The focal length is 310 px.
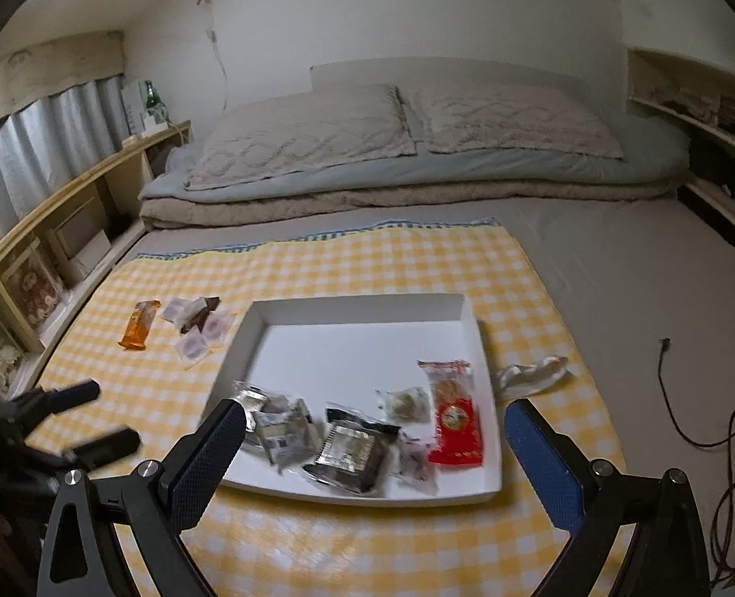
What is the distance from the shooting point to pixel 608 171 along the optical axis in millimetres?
729

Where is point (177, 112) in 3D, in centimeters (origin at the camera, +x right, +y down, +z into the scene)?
(-87.7, -87.3, 105.8)

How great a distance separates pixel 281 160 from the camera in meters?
0.851

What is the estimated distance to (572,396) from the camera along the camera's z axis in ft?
1.043

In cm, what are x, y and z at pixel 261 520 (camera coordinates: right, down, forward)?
(-11.6, 23.7, 26.0)

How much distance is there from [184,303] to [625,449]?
782 millimetres

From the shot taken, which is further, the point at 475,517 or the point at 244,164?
the point at 244,164

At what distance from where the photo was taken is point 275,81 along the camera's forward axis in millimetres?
1016

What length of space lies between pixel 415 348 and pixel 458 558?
0.279 m

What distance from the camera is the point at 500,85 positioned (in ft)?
2.932

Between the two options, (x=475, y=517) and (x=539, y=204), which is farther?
(x=539, y=204)

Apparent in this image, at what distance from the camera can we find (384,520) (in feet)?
0.832

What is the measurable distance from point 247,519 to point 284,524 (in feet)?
0.147

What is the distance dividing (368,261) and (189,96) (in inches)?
48.83

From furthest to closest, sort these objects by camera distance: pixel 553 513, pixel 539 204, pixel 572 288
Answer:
pixel 539 204 → pixel 572 288 → pixel 553 513

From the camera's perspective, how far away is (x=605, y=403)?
0.315 metres

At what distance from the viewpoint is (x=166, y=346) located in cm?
48.4

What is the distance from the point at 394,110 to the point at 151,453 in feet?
3.582

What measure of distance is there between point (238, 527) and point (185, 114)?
5.040 ft

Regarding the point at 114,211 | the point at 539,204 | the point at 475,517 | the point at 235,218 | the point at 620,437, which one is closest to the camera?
the point at 475,517

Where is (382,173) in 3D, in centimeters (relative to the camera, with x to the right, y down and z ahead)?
(4.0, -33.9, 80.0)

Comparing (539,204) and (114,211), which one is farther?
(114,211)

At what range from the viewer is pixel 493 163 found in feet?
2.511
